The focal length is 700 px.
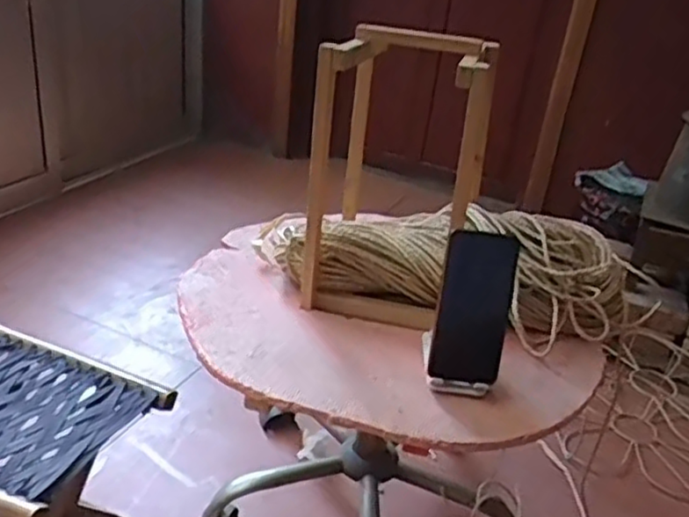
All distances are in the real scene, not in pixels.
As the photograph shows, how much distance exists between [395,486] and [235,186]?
47.57 inches

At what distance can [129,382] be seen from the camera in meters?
0.874

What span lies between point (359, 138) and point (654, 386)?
32.51 inches

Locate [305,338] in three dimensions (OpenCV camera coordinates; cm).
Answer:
(-4.5, 9.2, 80.9)

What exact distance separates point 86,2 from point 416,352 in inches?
55.48

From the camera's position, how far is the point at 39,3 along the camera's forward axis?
5.359ft

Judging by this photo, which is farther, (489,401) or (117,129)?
(117,129)

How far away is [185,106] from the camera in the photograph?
7.344 feet

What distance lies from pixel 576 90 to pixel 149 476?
1229 millimetres

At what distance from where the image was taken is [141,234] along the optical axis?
1.869 metres

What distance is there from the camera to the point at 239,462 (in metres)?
1.182

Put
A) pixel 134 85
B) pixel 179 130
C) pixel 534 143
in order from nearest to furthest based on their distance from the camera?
pixel 534 143 → pixel 134 85 → pixel 179 130

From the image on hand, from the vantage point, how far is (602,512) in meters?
1.178

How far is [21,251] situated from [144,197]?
411 millimetres

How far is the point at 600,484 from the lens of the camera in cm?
121.5

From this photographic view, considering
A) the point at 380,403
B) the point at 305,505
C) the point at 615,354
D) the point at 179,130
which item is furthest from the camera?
the point at 179,130

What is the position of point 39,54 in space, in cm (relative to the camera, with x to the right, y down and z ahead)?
(-74.0, -49.5, 170.4)

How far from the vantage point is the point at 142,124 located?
2096 millimetres

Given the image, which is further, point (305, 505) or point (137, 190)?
point (137, 190)

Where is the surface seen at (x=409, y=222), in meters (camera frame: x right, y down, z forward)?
(0.088, -0.048, 0.940)

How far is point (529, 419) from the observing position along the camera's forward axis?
2.445 ft

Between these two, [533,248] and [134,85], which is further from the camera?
[134,85]

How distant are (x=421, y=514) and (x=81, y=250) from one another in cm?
114.2
